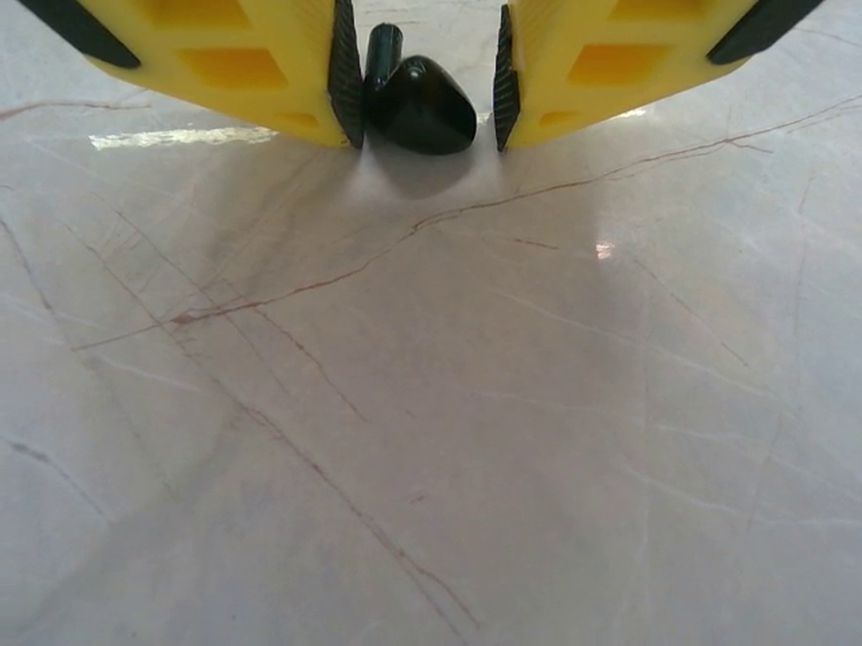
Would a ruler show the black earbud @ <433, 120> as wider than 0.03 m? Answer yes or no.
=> No.
